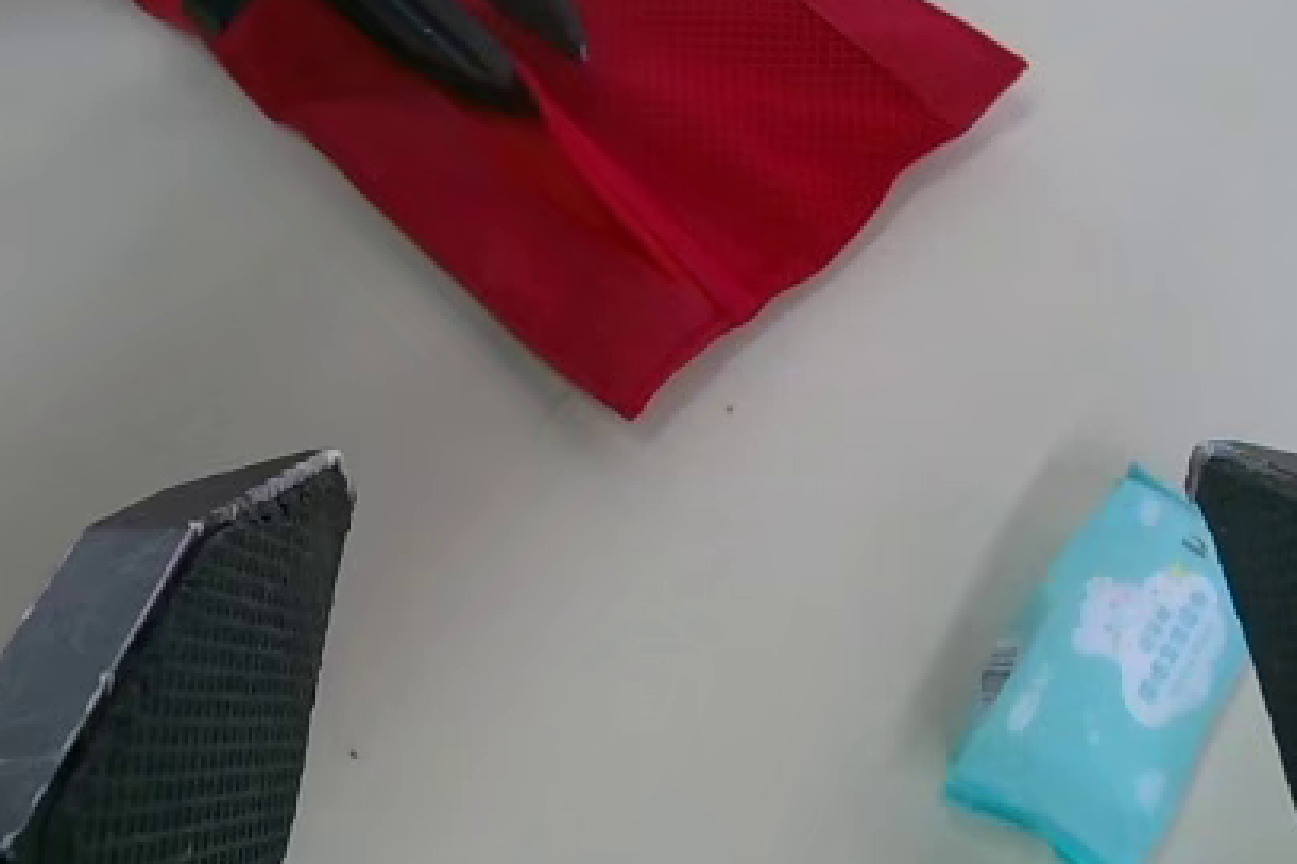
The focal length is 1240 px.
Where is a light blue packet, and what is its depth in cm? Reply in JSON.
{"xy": [1120, 664], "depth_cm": 25.7}
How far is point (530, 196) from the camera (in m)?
0.324
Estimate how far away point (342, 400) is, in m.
0.291
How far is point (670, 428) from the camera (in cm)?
30.0
